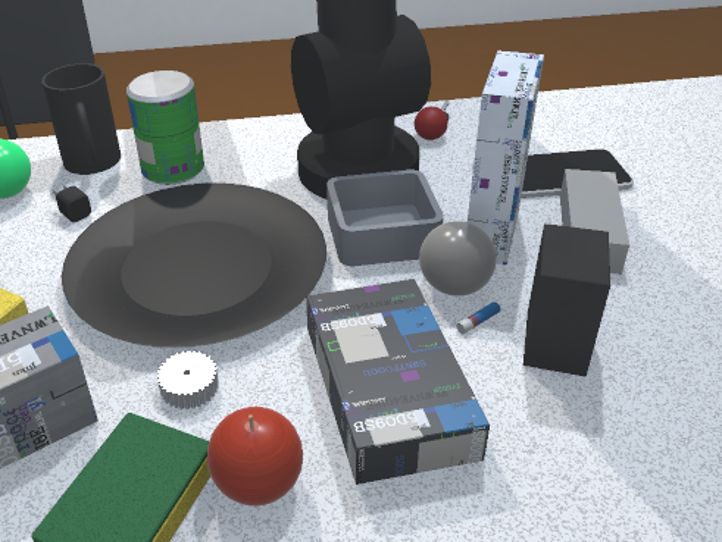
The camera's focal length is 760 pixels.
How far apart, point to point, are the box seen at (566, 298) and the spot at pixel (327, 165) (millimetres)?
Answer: The distance is about 322 millimeters.
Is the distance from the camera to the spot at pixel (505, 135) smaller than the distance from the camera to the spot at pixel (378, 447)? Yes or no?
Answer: No
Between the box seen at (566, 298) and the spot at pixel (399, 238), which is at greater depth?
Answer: The spot at pixel (399, 238) is the farther one.
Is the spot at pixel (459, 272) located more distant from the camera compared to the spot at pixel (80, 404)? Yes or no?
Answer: Yes
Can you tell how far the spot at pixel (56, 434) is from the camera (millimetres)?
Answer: 559 millimeters.
